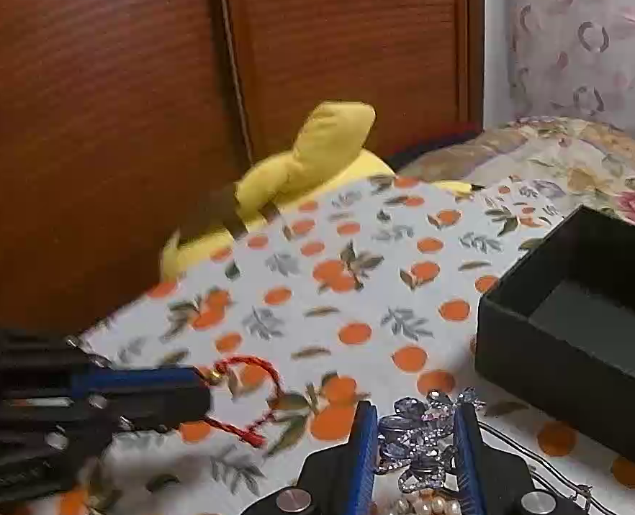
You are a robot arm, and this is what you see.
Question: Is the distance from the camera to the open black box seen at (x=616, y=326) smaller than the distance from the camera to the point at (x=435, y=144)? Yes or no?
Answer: Yes.

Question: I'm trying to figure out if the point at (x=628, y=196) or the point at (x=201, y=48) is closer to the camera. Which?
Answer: Pretty sure it's the point at (x=201, y=48).

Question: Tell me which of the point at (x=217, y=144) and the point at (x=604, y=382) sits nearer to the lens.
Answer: The point at (x=604, y=382) is the nearer one.

